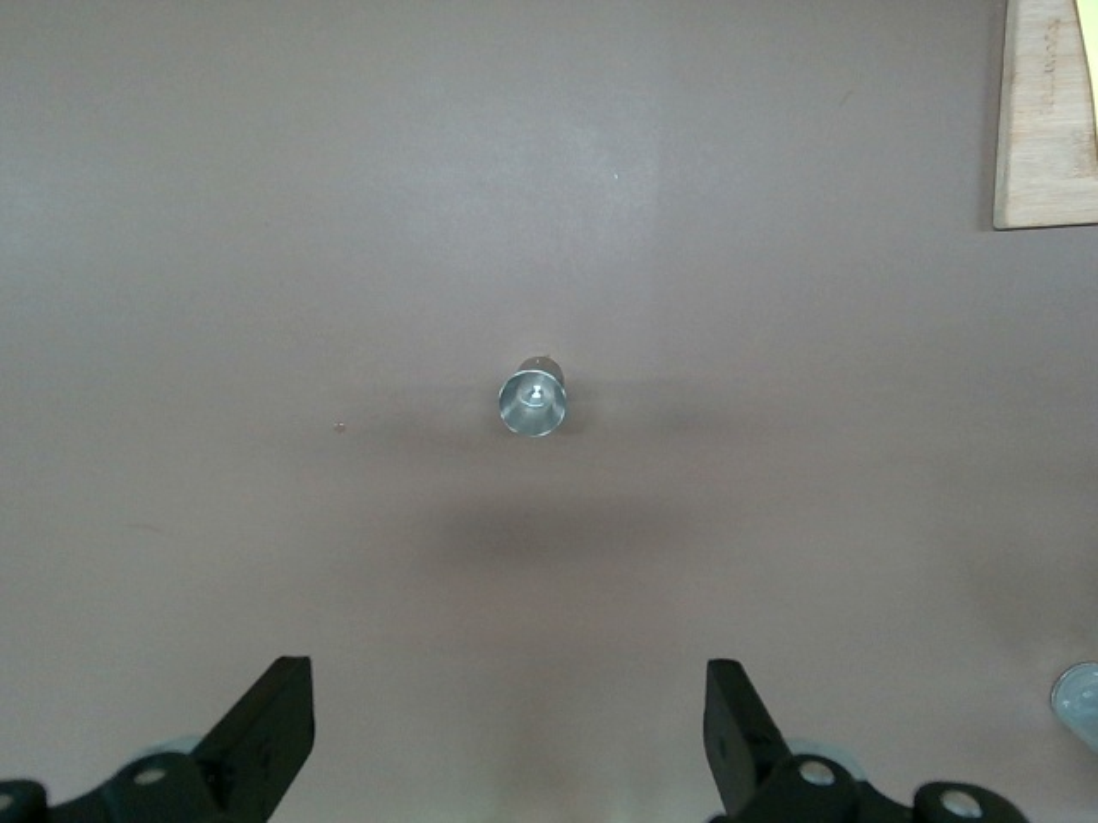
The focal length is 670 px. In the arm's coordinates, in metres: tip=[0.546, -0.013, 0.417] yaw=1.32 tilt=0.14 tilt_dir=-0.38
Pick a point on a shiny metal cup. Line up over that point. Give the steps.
Shiny metal cup: at (532, 395)
Going straight down, the gripper lands at: (548, 405)
Error right in the image ≈ -0.012 m
Error up in the image ≈ 0.007 m
Image right, in the arm's axes = (cos(yaw), sin(yaw)) = (cos(1.32), sin(1.32)) = (0.248, 0.969)
Image up, in the arm's axes = (-sin(yaw), cos(yaw)) = (-0.969, 0.248)
Move = error right · image right + error up · image up = -0.012 · (0.248, 0.969) + 0.007 · (-0.969, 0.248) = (-0.010, -0.010) m
New position = tip + move = (0.546, -0.013) + (-0.010, -0.010) = (0.536, -0.023) m
Distance to move = √((-0.010)² + (-0.010)²) = 0.014 m
Lined up already (within 0.02 m)? 0.014 < 0.02, so yes
